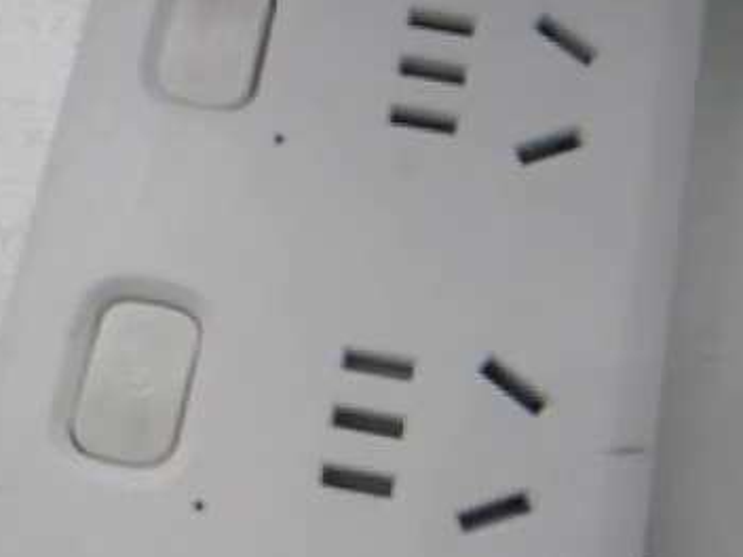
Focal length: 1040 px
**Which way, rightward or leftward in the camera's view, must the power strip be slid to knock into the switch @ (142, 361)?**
leftward

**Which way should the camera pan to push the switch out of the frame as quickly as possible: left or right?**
right

